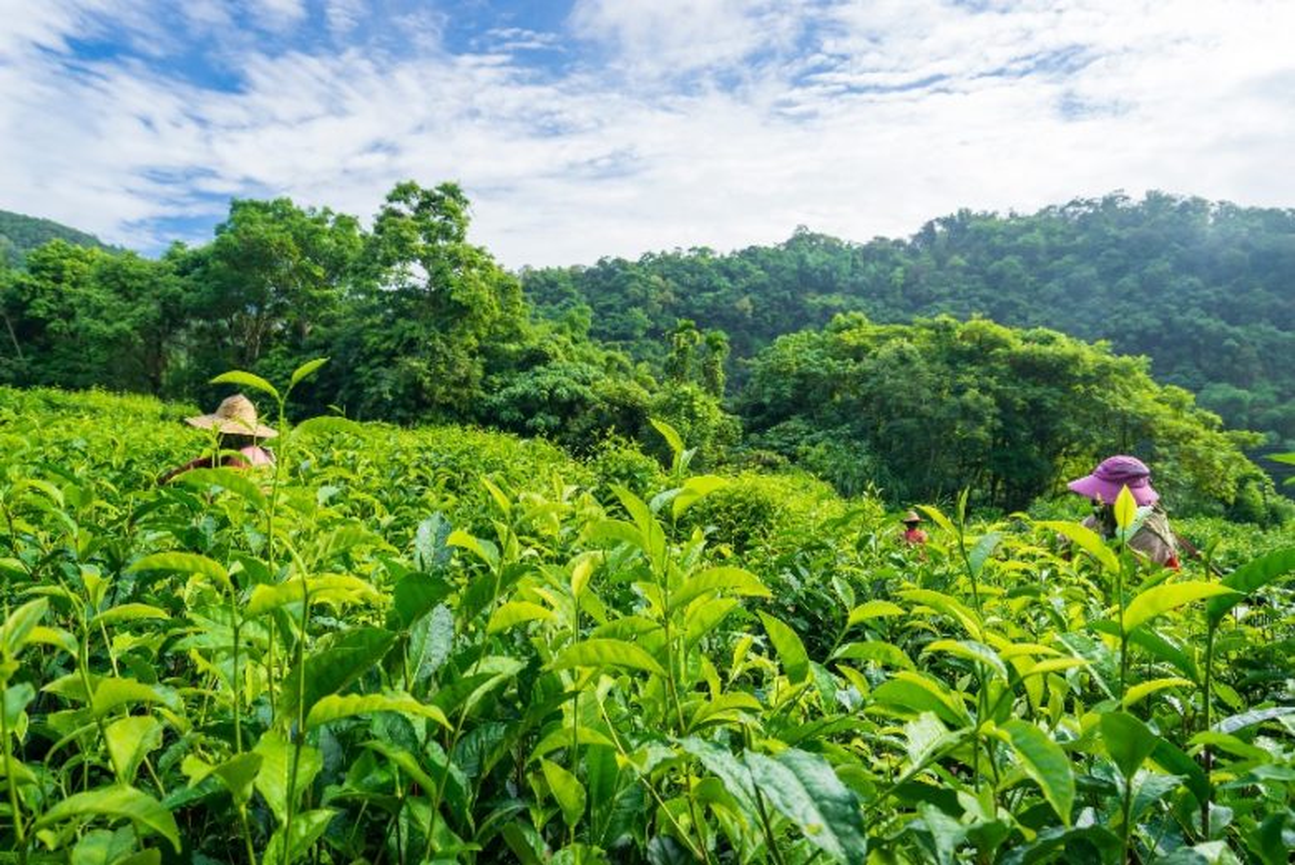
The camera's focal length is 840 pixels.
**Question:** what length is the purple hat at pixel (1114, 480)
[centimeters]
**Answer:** 34.4

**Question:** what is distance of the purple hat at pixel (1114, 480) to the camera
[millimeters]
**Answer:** 3502

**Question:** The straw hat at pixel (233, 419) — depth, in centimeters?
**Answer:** 337.8

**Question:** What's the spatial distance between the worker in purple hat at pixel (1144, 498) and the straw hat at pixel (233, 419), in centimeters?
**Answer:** 355.2

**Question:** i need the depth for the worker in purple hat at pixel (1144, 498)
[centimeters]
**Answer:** 318.2

